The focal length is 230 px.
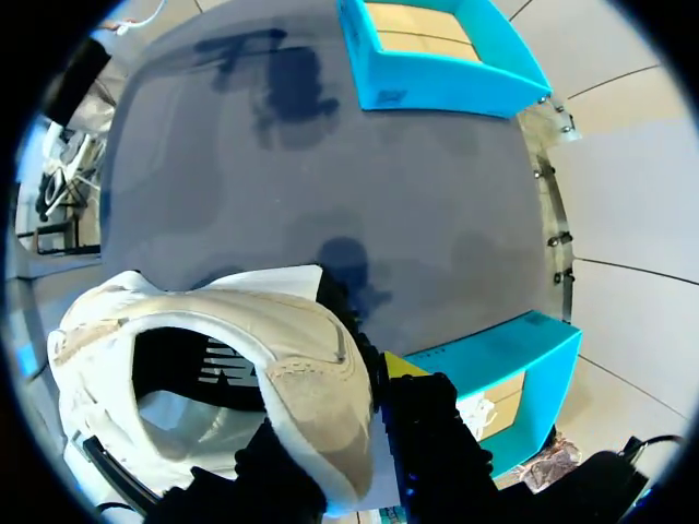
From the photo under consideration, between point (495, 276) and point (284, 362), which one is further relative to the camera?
point (495, 276)

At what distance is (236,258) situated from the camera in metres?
0.310

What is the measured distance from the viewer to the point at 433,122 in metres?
0.315

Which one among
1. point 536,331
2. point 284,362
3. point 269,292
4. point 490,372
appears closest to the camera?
point 284,362

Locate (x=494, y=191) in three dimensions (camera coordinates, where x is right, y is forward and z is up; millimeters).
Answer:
(227, 344, 135)

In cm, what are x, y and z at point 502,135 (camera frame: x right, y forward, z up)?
(26.6, 33.2, 25.7)

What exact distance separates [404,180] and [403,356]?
28.1cm

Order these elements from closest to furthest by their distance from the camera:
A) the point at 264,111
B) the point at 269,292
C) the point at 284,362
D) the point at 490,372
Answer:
1. the point at 284,362
2. the point at 269,292
3. the point at 490,372
4. the point at 264,111

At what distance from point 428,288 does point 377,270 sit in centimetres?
8.8

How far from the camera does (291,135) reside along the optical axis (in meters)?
0.295

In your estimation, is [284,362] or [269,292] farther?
[269,292]

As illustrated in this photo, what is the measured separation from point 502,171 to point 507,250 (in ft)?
0.480

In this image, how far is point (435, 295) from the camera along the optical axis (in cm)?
35.4

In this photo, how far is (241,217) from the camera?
0.303m

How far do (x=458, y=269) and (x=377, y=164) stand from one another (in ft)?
0.681

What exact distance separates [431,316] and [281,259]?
0.822 feet

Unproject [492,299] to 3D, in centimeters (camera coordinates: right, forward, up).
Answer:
(22.9, 36.9, -5.7)

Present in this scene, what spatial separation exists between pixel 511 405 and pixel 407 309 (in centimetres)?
42.5

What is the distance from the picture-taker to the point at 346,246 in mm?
328

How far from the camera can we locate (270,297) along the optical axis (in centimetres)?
9.6

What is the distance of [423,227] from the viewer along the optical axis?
0.337m

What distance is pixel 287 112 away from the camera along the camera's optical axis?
288 millimetres

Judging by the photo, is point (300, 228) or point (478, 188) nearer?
point (300, 228)
